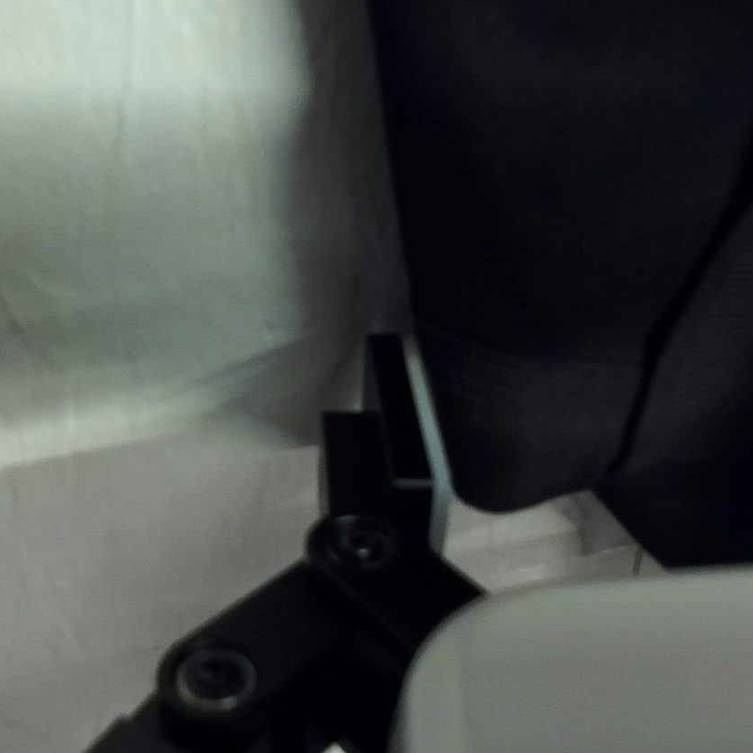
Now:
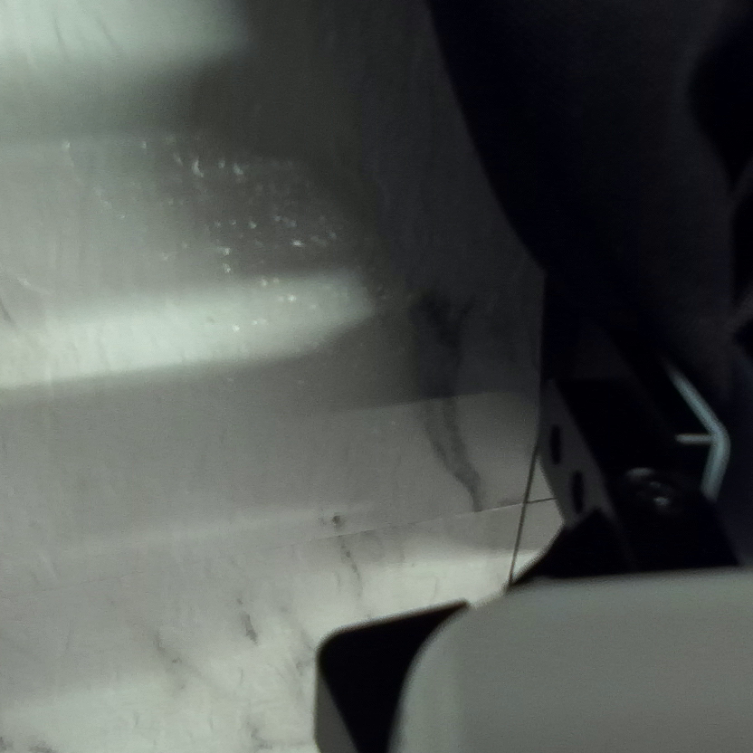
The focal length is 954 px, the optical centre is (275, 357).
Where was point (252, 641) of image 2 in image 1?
hidden
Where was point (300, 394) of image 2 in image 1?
hidden
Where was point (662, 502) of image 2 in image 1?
on the gripper
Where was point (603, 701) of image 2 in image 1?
on the gripper
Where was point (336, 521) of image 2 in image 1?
hidden
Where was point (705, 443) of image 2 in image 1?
on the gripper
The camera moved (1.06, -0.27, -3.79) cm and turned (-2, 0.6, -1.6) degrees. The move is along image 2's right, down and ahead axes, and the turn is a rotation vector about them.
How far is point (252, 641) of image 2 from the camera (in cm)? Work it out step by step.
Same point in image 1: hidden, so can't triangulate
Estimated depth ~ 25.0 cm
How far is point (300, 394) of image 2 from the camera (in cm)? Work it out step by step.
Same point in image 1: hidden, so can't triangulate
Estimated depth ~ 20.2 cm
